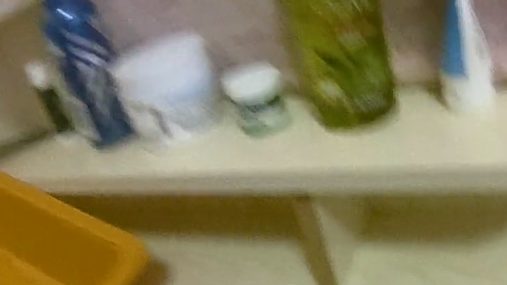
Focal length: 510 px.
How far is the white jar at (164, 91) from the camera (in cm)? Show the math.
Actual size: about 6.1 cm
Edge pixels: (125, 106), (214, 73)
Size in pixels = sqrt((214 - 125)^2 + (106 - 73)^2) = 95 px
Depth = focal length * actual size / size in pixels = 510 * 6.1 / 95 = 32.7 cm
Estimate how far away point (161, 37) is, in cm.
33.5
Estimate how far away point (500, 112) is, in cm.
26.3
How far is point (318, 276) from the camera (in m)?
0.318
